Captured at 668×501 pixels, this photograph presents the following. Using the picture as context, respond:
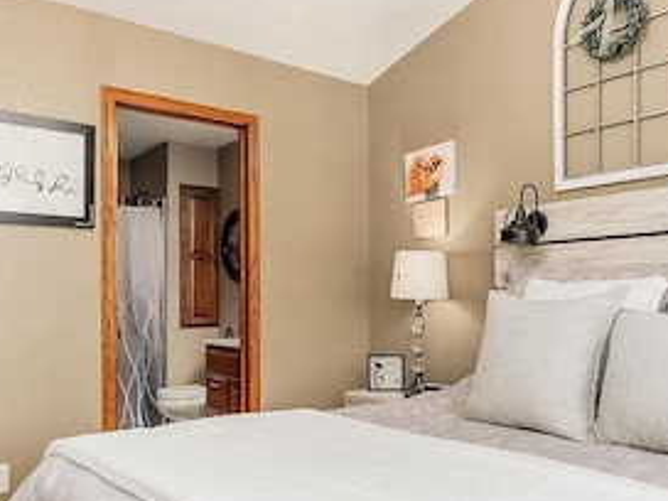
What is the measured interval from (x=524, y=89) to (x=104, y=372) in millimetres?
2368

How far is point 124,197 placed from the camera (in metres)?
6.06

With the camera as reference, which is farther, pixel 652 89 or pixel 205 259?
pixel 205 259

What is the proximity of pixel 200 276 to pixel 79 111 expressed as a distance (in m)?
2.62

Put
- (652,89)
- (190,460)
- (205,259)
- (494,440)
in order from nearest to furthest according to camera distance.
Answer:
(190,460), (494,440), (652,89), (205,259)

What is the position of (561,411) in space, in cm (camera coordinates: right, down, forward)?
(60, 42, 170)

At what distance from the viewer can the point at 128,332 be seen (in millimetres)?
4961

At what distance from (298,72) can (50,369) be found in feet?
6.75

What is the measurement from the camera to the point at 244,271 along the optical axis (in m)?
3.58

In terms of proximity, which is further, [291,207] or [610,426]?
[291,207]

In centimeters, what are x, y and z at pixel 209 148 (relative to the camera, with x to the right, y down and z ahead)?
(-103, -83, 567)

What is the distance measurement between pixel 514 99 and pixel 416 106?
27.1 inches

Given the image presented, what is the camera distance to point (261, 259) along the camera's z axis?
3.62m

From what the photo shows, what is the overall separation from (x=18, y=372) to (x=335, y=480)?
83.3 inches

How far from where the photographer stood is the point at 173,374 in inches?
207

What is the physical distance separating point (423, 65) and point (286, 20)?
808mm

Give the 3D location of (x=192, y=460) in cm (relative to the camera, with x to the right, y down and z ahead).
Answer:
(-30, 46, 142)

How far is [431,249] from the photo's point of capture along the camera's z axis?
3652 millimetres

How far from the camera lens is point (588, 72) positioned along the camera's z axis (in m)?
2.92

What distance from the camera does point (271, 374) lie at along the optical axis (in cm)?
361

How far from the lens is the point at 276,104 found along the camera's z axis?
3737 mm

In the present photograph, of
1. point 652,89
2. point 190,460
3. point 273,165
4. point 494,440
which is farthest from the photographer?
point 273,165

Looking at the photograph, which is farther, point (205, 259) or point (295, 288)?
point (205, 259)
